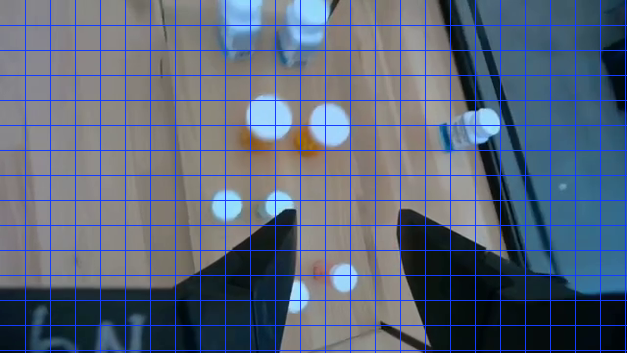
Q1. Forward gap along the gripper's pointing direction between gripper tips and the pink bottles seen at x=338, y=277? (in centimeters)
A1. ~15.7 cm

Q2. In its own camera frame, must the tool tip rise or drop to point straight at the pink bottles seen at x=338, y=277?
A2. down

